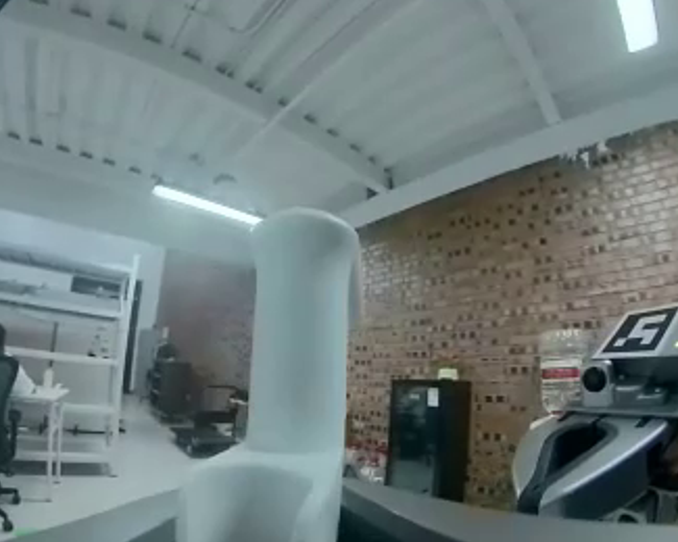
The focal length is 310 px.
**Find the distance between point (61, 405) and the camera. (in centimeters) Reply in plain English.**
The distance between the lens and point (61, 405) is 166 centimetres.

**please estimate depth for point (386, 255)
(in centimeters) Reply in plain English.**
The depth of point (386, 255) is 284 centimetres.

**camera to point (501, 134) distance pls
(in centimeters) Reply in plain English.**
In this image, the depth of point (501, 134) is roughly 232 centimetres.

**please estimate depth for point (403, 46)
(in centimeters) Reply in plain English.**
Point (403, 46) appears at a camera distance of 176 centimetres.

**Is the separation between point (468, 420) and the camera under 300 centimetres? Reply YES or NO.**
YES.

